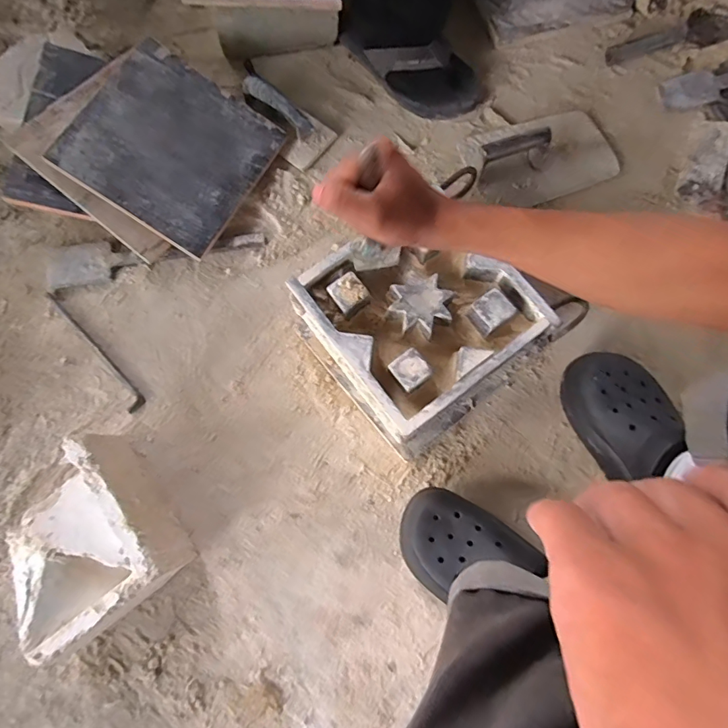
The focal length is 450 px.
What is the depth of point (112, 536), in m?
0.506
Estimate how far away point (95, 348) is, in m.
0.654
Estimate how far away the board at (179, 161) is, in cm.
67.4
